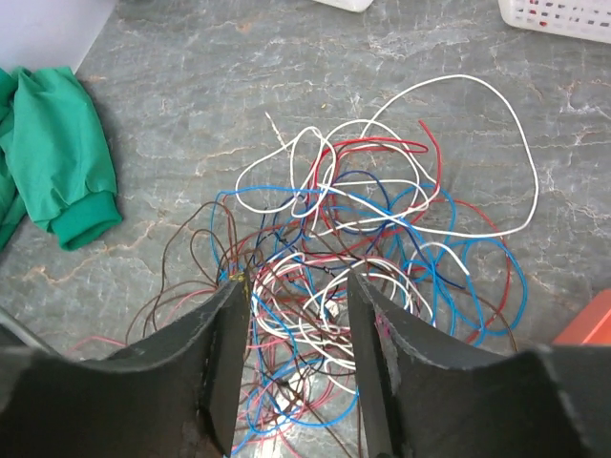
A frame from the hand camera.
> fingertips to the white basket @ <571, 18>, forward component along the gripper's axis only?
237 mm in the pointing direction.
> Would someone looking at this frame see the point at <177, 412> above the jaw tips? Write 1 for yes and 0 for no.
0.
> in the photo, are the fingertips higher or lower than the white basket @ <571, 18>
The fingertips are lower in the photo.
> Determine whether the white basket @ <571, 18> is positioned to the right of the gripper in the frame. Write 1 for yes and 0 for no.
1
